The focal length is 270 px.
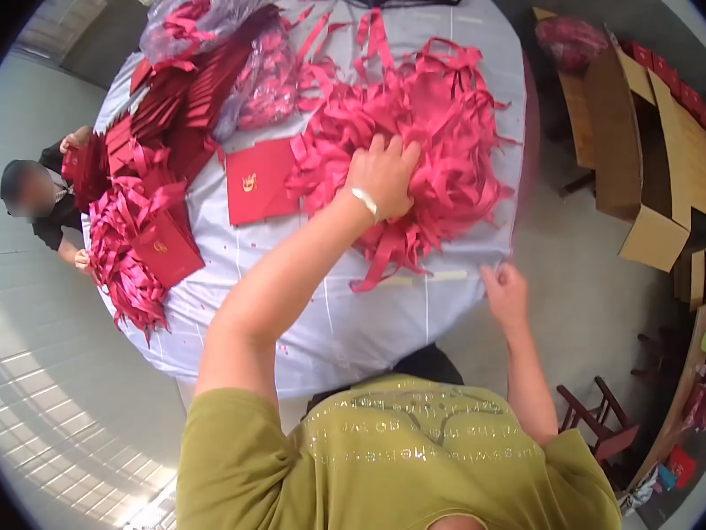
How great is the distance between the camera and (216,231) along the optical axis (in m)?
0.47

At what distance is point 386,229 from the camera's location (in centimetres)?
38.9

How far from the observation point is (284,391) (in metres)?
0.47

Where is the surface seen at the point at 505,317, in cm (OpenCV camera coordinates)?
(22.8, 8.0, 35.7)

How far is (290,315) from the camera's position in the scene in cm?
28.2

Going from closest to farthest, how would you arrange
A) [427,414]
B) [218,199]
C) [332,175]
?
1. [427,414]
2. [332,175]
3. [218,199]

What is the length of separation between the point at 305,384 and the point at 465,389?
30.0 centimetres

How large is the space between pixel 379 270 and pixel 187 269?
397 millimetres

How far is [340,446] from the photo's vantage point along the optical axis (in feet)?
0.63

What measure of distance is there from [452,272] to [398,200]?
15.1cm

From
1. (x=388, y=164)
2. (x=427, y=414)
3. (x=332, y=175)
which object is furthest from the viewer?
(x=332, y=175)

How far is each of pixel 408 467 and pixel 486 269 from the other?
0.32 m

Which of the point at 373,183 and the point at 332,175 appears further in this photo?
the point at 332,175

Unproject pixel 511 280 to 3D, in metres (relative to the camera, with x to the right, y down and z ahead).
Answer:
(0.244, 0.023, 0.367)

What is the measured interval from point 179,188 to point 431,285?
506mm

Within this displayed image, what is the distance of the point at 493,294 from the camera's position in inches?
14.78

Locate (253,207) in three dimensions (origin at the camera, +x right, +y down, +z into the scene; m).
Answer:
(-0.176, -0.102, 0.450)

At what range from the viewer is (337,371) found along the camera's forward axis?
1.483ft

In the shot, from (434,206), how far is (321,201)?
15.7cm

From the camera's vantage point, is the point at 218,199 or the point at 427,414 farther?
the point at 218,199

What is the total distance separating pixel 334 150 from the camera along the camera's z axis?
0.37m

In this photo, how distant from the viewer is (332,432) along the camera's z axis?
0.20 metres
